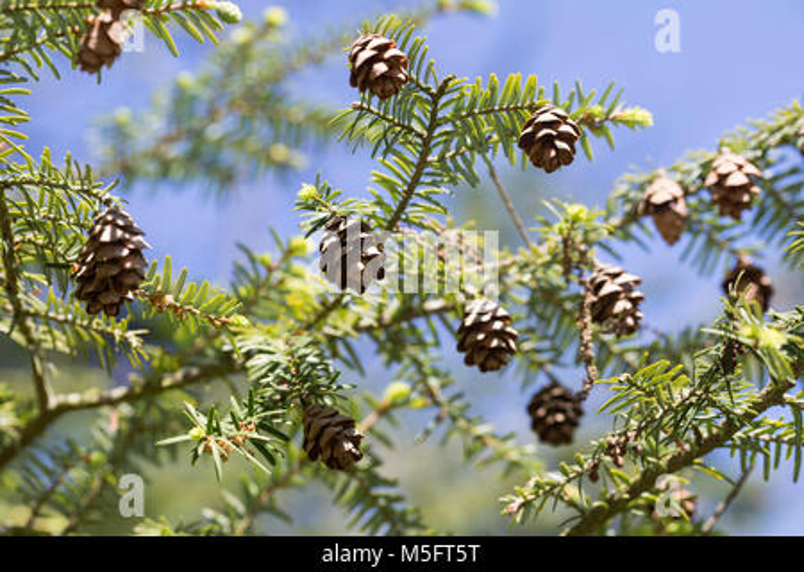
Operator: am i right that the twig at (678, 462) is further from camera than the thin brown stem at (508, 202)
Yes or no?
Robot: No.
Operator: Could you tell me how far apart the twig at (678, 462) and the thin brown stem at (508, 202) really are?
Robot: The distance is about 7.5 cm.
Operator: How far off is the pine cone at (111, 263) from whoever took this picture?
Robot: It's 21.9 cm away.
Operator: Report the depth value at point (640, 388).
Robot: I'd say 22.0 cm.
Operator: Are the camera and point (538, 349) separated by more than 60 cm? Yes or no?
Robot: No.
